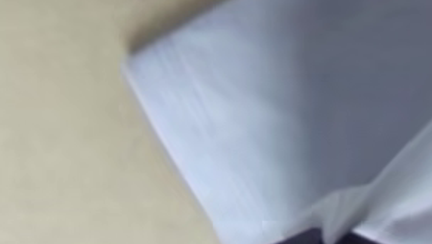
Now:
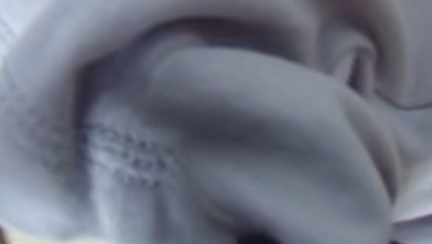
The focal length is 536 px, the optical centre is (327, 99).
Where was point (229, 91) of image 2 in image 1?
out of view
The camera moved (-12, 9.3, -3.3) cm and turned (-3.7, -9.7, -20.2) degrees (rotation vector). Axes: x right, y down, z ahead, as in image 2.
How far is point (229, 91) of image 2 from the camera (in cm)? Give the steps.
In image 1: out of view, so can't triangulate
Depth ≈ 9.5 cm
